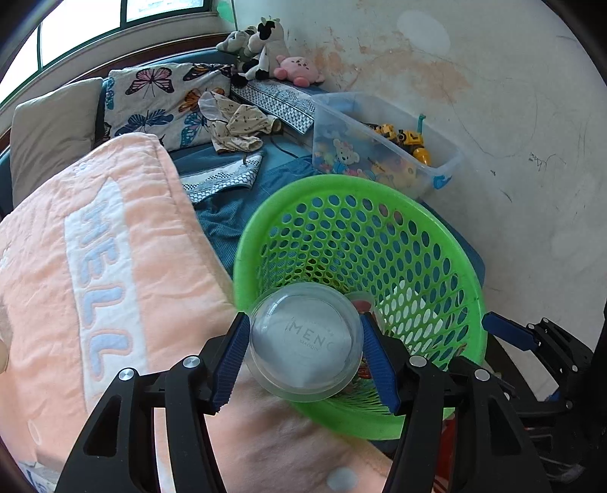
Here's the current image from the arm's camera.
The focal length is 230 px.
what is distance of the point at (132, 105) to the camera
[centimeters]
59.2 centimeters, roughly.
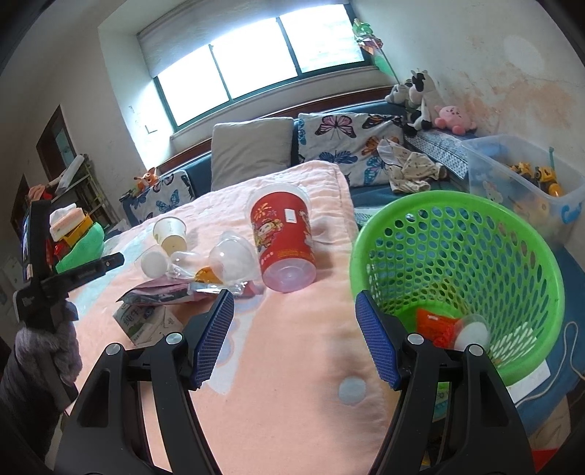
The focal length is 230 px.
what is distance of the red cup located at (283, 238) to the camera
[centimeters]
22.6 centimeters, roughly.
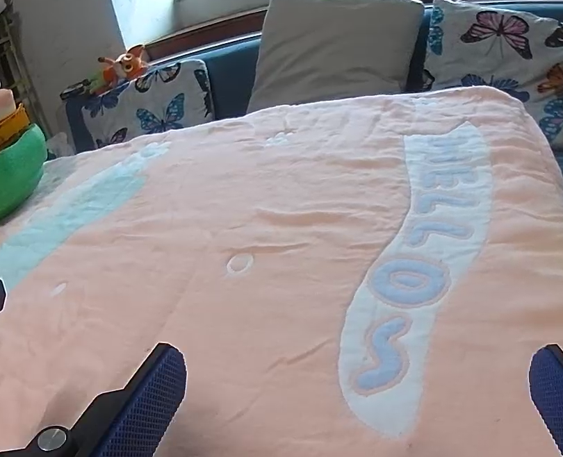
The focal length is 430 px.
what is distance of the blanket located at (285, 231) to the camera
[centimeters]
38.9 centimeters, roughly.
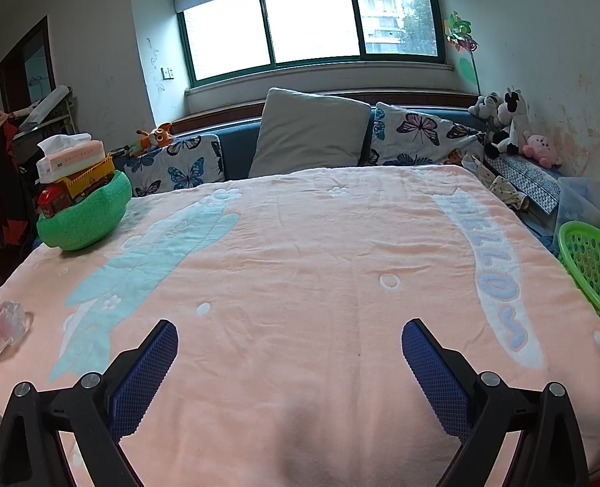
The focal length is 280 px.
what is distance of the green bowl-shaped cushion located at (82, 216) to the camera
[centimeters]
43.0 centimeters, roughly.
